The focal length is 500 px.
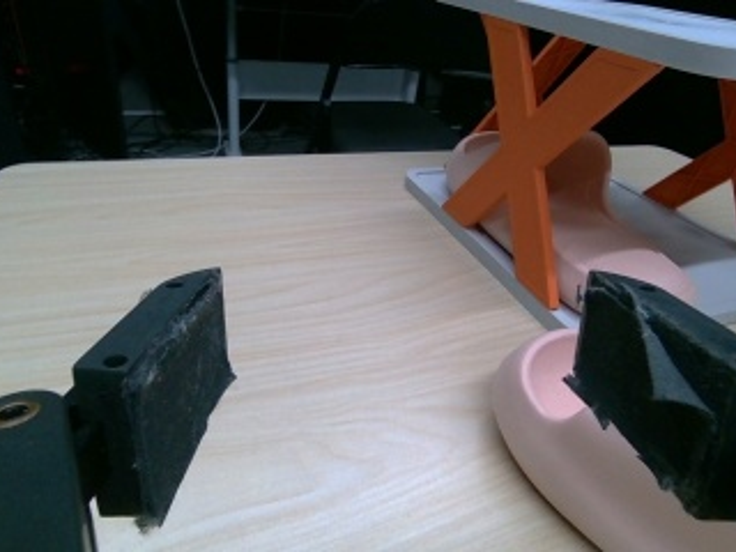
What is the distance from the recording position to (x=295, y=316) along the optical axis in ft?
1.00

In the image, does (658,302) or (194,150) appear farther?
(194,150)

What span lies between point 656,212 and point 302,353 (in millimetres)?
384

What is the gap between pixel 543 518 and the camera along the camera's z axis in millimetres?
212

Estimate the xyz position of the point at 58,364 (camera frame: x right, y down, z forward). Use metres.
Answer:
(-0.158, 0.045, 0.250)

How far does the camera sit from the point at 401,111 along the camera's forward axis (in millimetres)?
1427

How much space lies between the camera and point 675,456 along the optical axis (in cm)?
7.5

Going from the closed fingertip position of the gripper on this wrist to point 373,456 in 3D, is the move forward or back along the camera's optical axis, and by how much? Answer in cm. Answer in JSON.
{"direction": "forward", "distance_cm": 11.4}

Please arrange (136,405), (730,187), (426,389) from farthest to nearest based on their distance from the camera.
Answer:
(730,187), (426,389), (136,405)

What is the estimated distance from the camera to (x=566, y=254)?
1.072 ft

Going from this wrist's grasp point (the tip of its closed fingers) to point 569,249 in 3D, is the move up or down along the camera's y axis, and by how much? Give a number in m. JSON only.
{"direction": "up", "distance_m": 0.025}

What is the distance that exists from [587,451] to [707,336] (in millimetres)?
139

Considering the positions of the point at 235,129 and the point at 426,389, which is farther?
the point at 235,129

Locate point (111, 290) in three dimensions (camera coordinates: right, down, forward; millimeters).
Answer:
(-158, 9, 304)

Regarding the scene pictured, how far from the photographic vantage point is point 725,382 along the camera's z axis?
0.221 feet

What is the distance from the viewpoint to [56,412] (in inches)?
2.44

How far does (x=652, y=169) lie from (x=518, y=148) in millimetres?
393

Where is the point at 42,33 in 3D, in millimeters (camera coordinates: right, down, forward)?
(-1103, -823, 1662)

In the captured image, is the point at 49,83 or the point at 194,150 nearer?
the point at 49,83

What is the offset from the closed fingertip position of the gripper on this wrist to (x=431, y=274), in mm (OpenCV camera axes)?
(37, -8, 246)

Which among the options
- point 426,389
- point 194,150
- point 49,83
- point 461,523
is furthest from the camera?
point 194,150

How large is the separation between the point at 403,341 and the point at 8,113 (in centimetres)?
153.5

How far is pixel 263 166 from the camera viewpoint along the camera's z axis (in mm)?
489

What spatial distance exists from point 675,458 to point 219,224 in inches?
14.07

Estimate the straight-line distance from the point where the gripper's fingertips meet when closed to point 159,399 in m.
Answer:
0.06

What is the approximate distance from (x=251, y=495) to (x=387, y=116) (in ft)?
4.19

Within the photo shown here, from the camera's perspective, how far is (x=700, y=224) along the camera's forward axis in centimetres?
46.0
